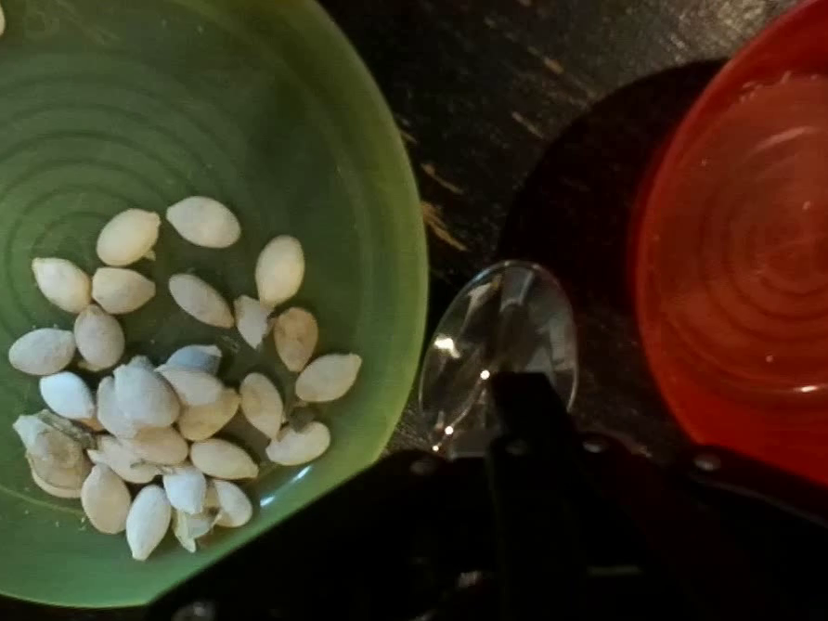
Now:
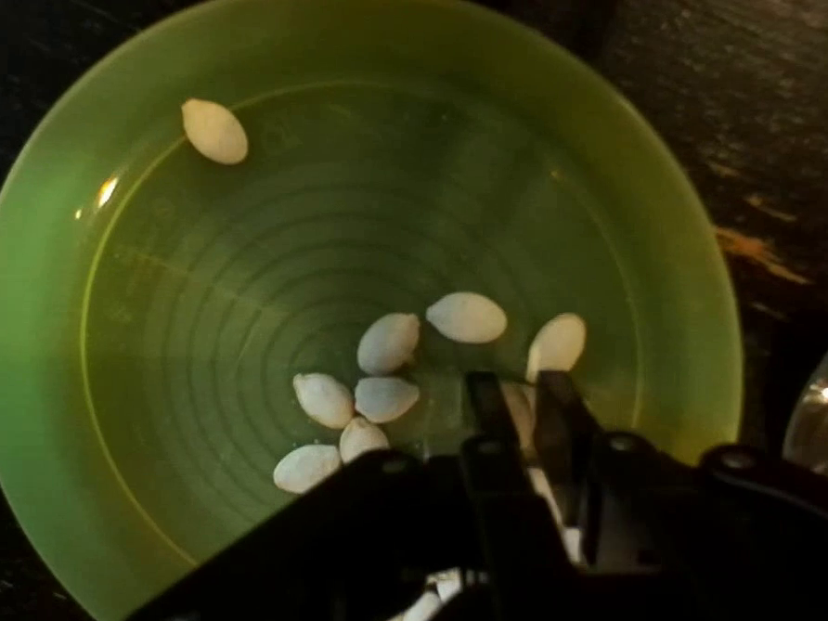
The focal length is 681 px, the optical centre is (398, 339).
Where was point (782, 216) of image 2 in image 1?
[450, 187]
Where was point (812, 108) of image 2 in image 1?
[483, 96]
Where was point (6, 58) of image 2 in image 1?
out of view
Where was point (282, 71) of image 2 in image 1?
out of view
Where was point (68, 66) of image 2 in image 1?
out of view
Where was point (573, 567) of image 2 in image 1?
on the gripper
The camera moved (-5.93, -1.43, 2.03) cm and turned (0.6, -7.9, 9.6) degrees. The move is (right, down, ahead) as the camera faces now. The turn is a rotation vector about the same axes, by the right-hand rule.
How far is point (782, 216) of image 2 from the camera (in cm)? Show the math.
Same point in image 1: (450, 187)
Lens distortion: small
Without the rotation = (450, 187) rotated by (-0.6, 7.9, -9.6) degrees = (519, 177)
Disparity in x = 519 - 782 = -263 px
Pixels from centre = 519 - 398 = 121 px
Depth = (focal length * move right - pixels from centre * move ahead) / disparity = (681 * (-5.93) - 121 * 2.03) / (-263) = (-4038.33 - 245.63) / (-263) = -4283.96 / (-263) = 16.3 cm
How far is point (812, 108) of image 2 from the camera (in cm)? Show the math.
Same point in image 1: (483, 96)
Lens distortion: small
Without the rotation = (483, 96) rotated by (-0.6, 7.9, -9.6) degrees = (537, 80)
Disparity in x = 537 - 812 = -275 px
Pixels from centre = 537 - 398 = 139 px
Depth = (focal length * move right - pixels from centre * move ahead) / disparity = (681 * (-5.93) - 139 * 2.03) / (-275) = (-4038.33 - 282.17) / (-275) = -4320.5 / (-275) = 15.7 cm
